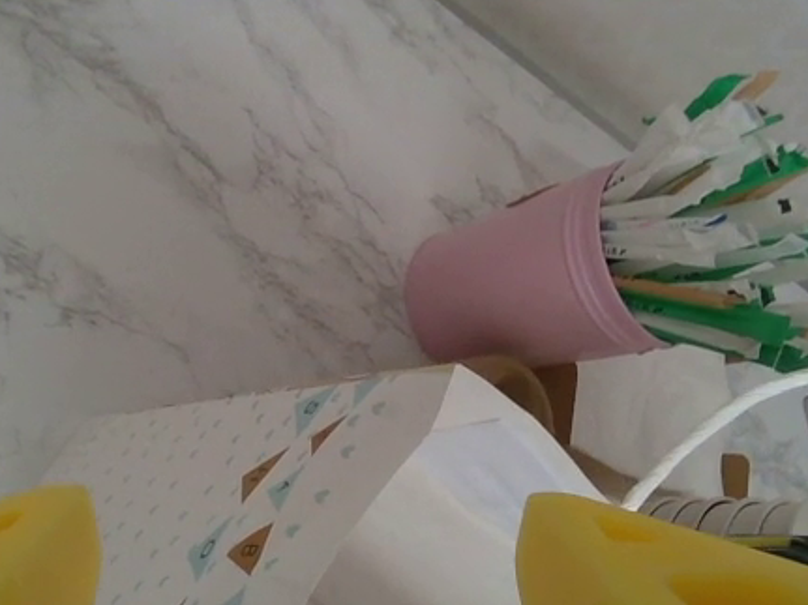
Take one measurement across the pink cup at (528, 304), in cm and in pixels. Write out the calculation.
True span ≈ 9.6 cm
Opposite edges: (504, 211), (544, 363)
Apparent span = √((544 - 504)² + (363 - 211)²) = 157 px
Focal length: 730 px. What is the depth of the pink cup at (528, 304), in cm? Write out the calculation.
Depth = focal length × true span / apparent span = 730 × 9.6 / 157 = 44.6 cm
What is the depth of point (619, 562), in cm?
7.1
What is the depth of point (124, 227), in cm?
40.8
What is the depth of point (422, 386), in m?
0.159
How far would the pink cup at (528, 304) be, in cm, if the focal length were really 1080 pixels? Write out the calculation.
Depth = focal length × true span / apparent span = 1080 × 9.6 / 157 = 66.0 cm
